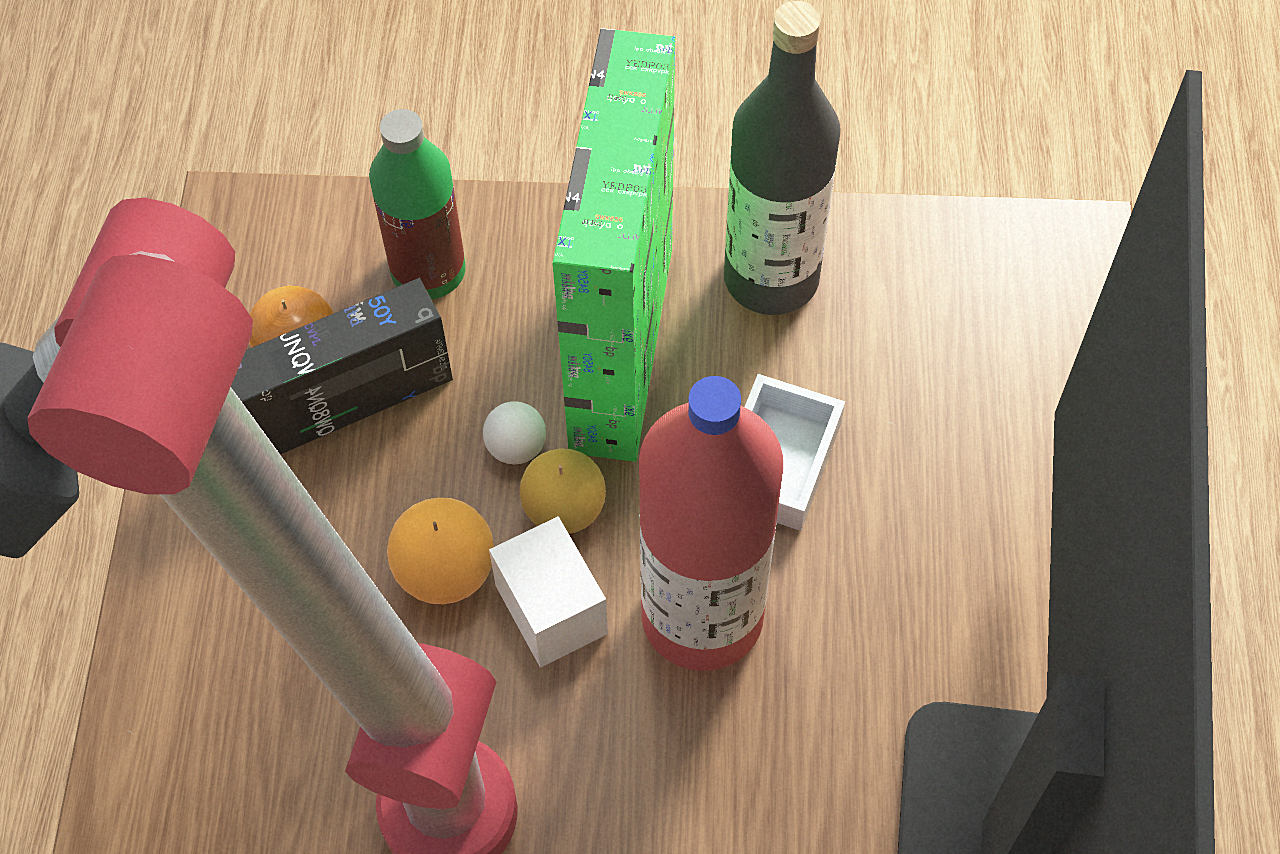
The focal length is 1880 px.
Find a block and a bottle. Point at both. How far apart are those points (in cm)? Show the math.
Block: pixel (549, 591), depth ≈ 128.5 cm
Bottle: pixel (707, 526), depth ≈ 111.9 cm
Offset in the image plane ≈ 11.5 cm
Depth offset = 128.5 - 111.9 = 16.6 cm
Total distance = √(offset in the image plane² + depth offset²) = √(11.5² + 16.6²) = 20.2 cm
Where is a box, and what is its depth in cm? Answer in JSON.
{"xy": [344, 366], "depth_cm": 135.1}
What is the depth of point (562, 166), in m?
2.395
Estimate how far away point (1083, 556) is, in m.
1.139
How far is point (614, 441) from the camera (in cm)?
138.0
